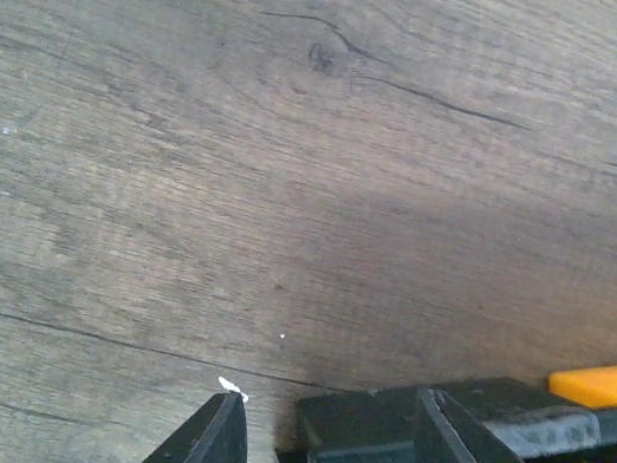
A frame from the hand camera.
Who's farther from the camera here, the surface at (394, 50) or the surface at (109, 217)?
the surface at (394, 50)
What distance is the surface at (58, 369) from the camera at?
~17.5 centimeters
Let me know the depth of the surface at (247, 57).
~19.6 centimeters
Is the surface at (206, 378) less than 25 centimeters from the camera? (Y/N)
Y
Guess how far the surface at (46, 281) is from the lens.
~17.6 centimeters
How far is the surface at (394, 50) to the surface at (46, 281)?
~17.3 centimeters
